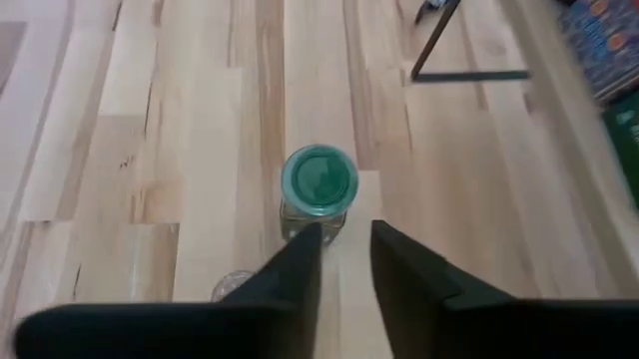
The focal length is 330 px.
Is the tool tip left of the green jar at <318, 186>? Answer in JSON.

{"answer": false}

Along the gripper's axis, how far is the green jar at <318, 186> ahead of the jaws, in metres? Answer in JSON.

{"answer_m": 0.079}

